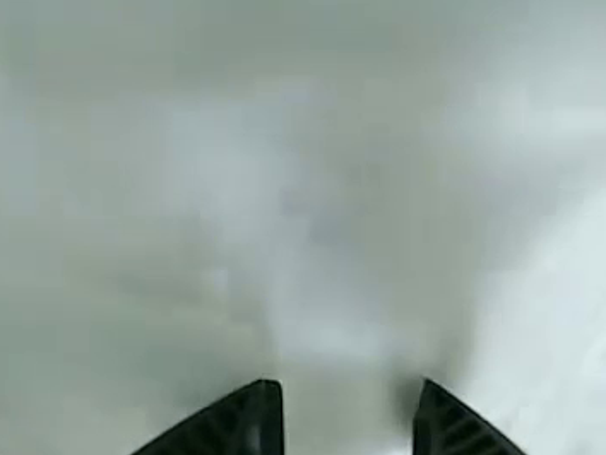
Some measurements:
distance camera to the spot at pixel (141, 207): 0.15 metres
the spot at pixel (74, 112) depth from viewpoint: 0.14 metres
depth of the spot at pixel (139, 329): 0.16 metres
distance camera to the spot at pixel (273, 53): 0.14 metres
